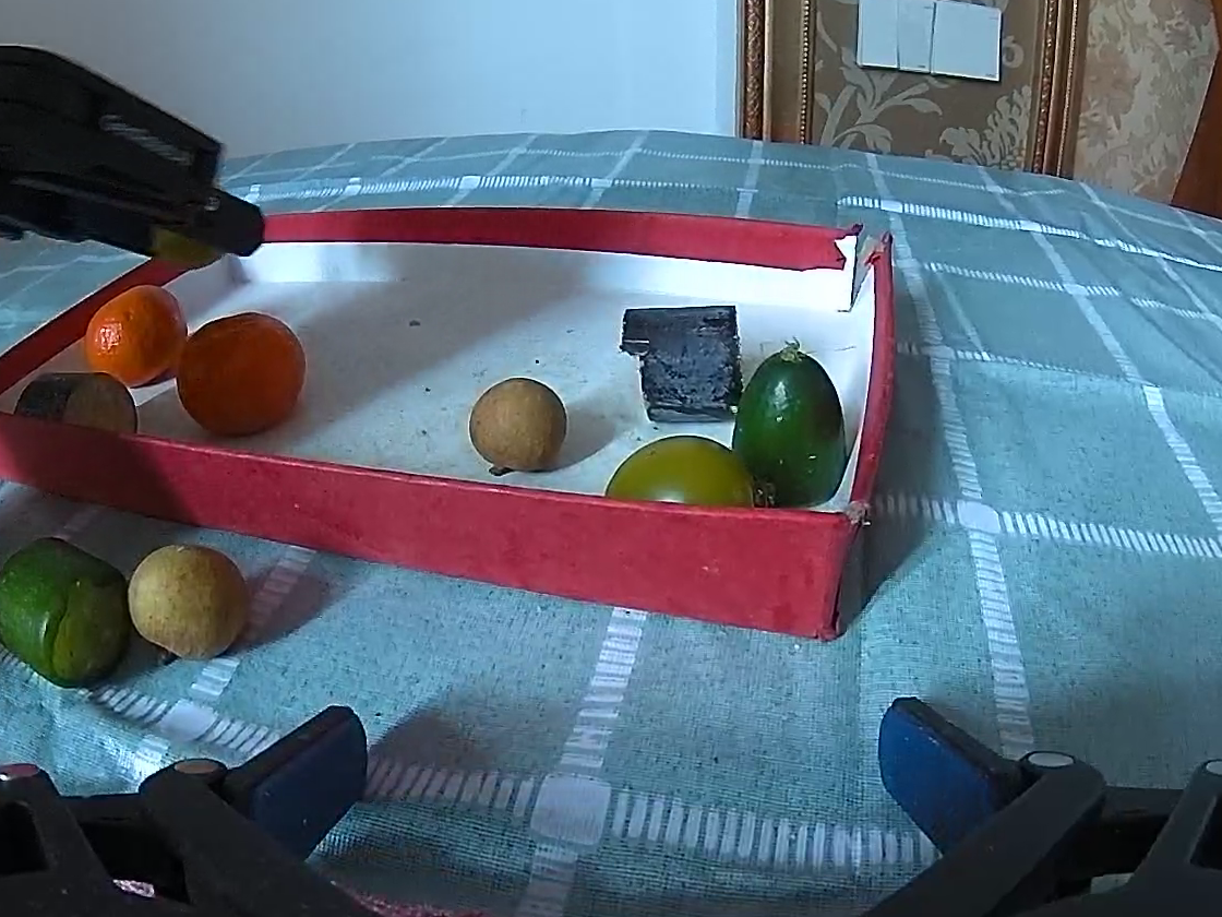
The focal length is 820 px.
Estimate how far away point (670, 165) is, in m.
0.527
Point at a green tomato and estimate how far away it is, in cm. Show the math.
Location: (695, 471)
Edge pixels: (618, 469), (748, 472)
Size in pixels = sqrt((748 - 618)**2 + (472 - 469)**2) = 130 px
Actual size ~ 3.0 cm
Distance = focal length * actual size / size in pixels = 820 * 3.0 / 130 = 18.9 cm
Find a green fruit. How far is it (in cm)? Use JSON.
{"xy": [59, 604], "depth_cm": 15.2}
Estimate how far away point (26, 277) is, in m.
0.452
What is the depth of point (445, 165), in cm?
56.6
